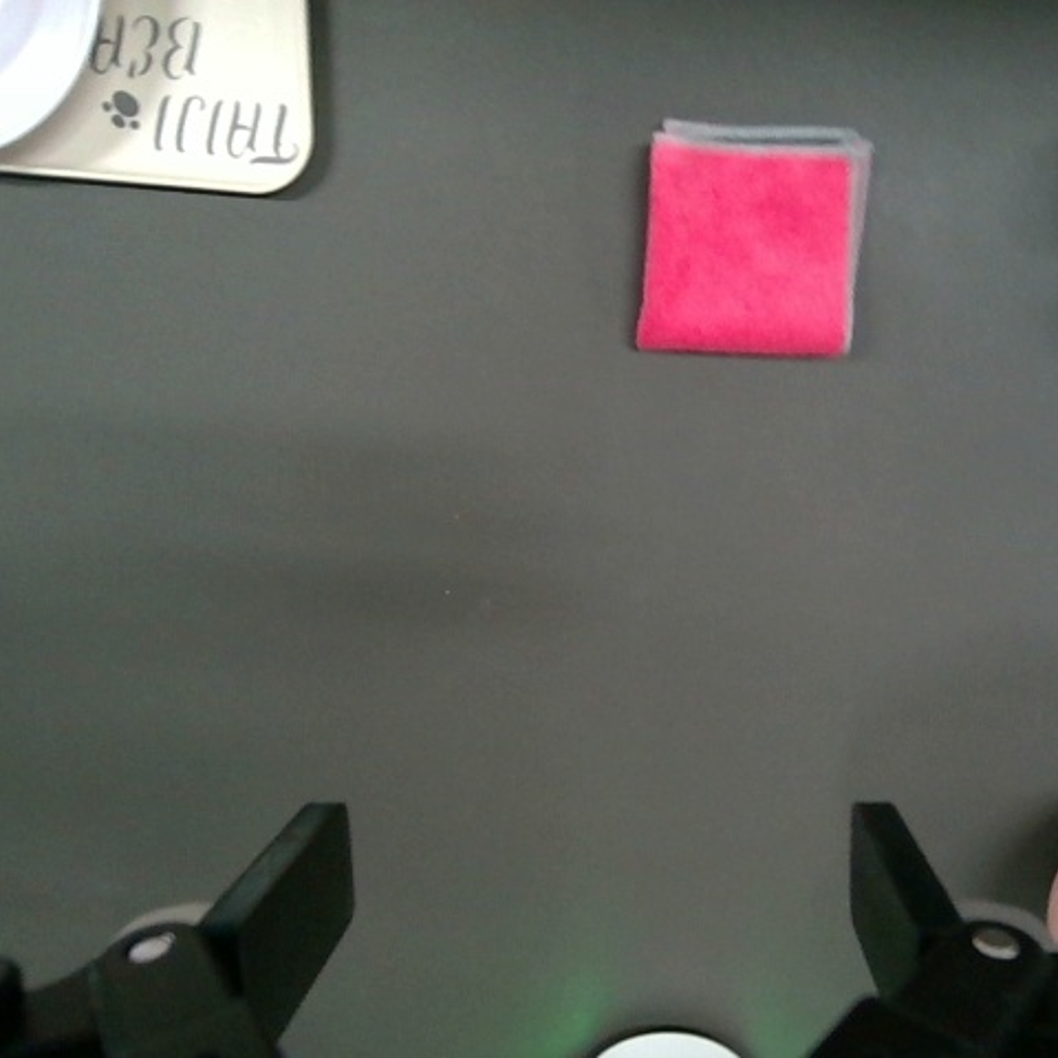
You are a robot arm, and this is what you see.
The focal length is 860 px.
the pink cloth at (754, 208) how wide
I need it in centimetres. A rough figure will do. The pink cloth at (754, 208): about 12 centimetres.
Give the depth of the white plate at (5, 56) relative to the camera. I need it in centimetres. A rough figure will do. 46 centimetres.
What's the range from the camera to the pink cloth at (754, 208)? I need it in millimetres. 462 millimetres, roughly.
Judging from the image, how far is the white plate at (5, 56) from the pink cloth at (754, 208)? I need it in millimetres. Estimated: 412 millimetres.
